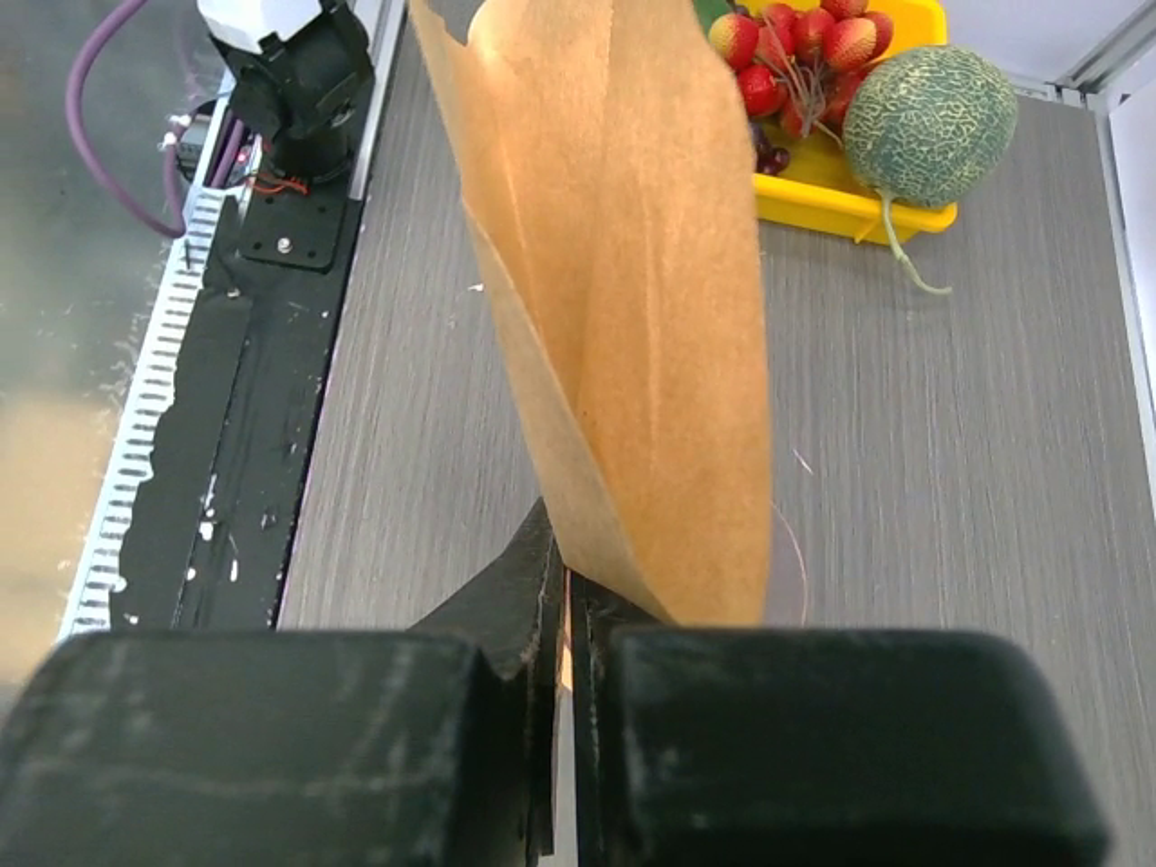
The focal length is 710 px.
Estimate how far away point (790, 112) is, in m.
0.564
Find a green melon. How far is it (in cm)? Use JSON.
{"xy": [929, 125], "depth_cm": 50.0}
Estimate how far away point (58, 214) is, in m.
0.521
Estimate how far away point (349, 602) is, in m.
0.482
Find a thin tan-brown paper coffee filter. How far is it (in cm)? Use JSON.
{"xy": [591, 112], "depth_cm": 11.6}
